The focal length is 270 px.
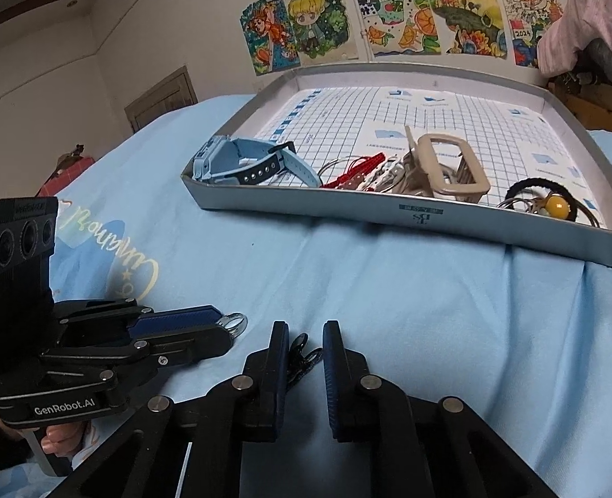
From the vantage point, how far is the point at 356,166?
7.45 inches

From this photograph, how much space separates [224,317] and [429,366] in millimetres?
105

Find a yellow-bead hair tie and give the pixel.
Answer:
(555, 203)

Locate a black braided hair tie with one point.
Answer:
(301, 355)

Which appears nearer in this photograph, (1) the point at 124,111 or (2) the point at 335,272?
(2) the point at 335,272

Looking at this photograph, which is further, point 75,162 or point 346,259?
point 75,162

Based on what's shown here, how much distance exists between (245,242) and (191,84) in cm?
158.0

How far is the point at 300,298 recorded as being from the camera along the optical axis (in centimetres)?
14.1

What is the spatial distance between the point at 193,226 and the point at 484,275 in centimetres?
21.0

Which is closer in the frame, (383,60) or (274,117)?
(274,117)

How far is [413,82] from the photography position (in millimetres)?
279

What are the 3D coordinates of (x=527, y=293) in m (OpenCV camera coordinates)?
(0.111, 0.021, 0.102)

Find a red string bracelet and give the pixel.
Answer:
(357, 170)

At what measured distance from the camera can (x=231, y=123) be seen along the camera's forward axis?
0.256m

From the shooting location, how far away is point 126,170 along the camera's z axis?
261 mm

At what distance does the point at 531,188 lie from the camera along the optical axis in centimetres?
14.5

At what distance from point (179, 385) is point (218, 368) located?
2.5 centimetres

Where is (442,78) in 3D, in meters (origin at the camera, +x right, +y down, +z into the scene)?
(0.169, -0.213, 0.261)

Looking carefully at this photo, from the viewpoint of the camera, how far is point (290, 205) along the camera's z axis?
0.578ft

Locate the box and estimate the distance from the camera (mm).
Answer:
(388, 215), 149 mm

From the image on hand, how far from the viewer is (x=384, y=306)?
0.408 ft
